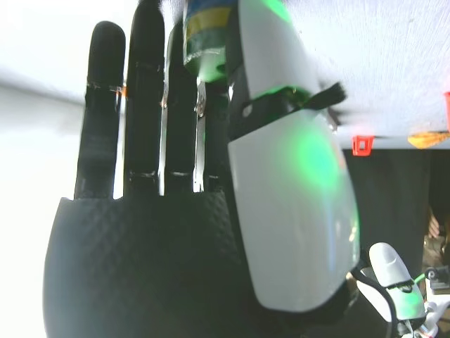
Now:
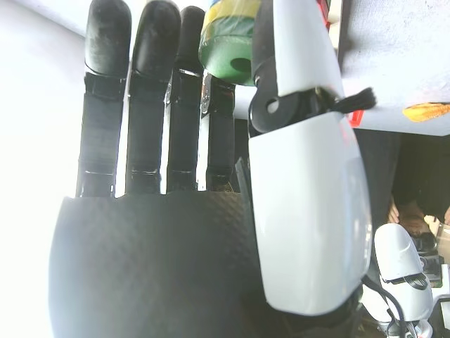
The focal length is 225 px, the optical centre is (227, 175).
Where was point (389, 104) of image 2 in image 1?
[395, 133]
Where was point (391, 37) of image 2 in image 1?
[364, 106]
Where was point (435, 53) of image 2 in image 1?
[404, 110]
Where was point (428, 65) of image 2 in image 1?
[404, 115]
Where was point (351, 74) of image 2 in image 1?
[348, 123]
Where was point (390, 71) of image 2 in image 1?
[378, 119]
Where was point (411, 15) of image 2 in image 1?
[370, 99]
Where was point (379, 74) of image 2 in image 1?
[370, 121]
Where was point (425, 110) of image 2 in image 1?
[425, 138]
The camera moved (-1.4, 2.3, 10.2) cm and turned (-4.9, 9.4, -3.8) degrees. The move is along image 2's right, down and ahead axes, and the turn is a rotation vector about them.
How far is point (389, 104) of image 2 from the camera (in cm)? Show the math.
In image 1: (395, 133)
Lens distortion: too large to triangulate
Depth by eye ≈ 37.3 cm
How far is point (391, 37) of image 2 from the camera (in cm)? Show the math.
In image 1: (364, 106)
Lens distortion: too large to triangulate
Depth by eye ≈ 19.0 cm
